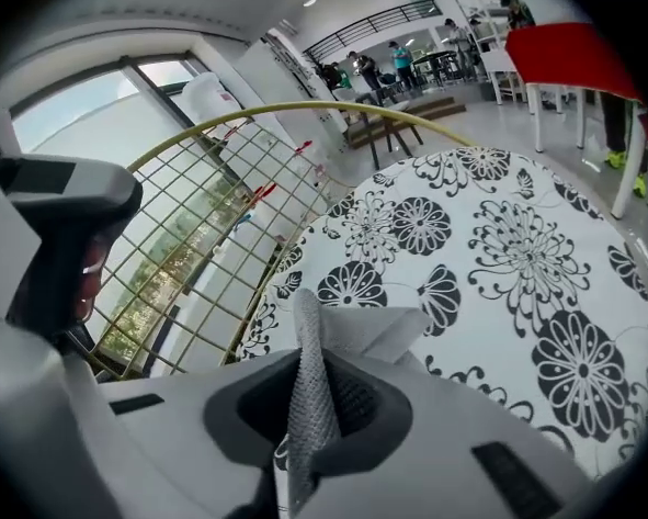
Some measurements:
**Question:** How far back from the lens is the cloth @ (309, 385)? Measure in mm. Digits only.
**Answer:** 74

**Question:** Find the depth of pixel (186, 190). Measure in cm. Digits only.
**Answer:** 102.9

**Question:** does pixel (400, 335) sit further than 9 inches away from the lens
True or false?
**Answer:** False

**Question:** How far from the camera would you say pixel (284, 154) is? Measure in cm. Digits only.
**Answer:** 101.3

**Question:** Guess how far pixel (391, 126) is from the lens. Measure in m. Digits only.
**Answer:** 1.006

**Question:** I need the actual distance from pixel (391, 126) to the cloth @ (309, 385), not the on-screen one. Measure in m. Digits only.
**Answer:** 1.490

